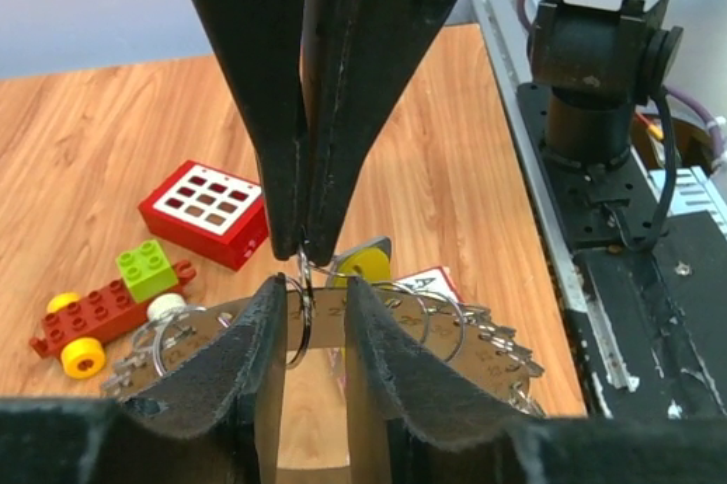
1. gripper needs to avoid the red block at column 201, row 212 — move left or right?
right
2. Hey, the gripper's getting a bit close to the small green studded brick at column 148, row 275 — which way should it scoot sideways to line up?
left
